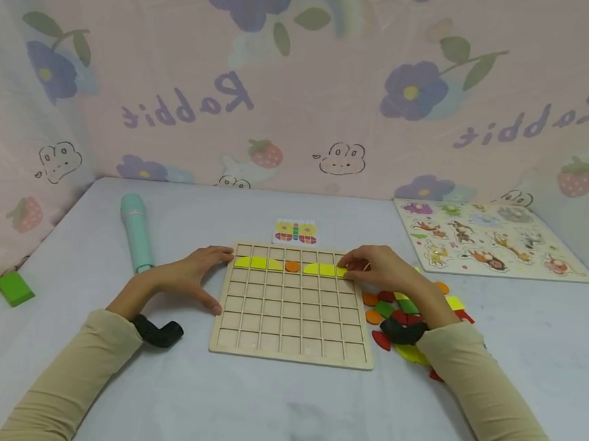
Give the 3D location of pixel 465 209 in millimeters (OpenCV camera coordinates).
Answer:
(369, -28, 733)

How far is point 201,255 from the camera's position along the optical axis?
1.571 feet

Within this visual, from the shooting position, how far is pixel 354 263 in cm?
54.8

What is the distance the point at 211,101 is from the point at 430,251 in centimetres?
50.0

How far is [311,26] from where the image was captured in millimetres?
446

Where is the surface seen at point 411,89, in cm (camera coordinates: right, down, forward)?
(18.7, -23.7, 52.8)

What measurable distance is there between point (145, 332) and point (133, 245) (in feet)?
0.644

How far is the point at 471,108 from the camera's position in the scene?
1.843 feet

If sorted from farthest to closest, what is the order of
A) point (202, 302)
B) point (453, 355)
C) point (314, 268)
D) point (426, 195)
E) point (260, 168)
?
point (426, 195), point (260, 168), point (314, 268), point (202, 302), point (453, 355)

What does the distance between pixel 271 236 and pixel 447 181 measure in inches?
15.78

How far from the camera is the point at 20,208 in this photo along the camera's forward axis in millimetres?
431

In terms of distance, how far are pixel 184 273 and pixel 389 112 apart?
45.1 centimetres

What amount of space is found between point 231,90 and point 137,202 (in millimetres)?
298

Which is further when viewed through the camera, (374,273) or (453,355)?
(374,273)

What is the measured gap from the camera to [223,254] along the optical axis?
0.504 meters

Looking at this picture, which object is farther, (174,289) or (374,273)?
(374,273)

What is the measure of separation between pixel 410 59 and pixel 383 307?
0.423 meters

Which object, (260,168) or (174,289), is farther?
(260,168)

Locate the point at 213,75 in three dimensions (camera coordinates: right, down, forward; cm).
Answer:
(-13.1, -26.2, 49.2)

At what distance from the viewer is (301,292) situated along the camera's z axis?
51.1 cm

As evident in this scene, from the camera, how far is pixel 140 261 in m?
0.495

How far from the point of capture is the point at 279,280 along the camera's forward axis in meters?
0.523

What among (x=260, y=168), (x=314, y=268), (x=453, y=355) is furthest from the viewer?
(x=260, y=168)
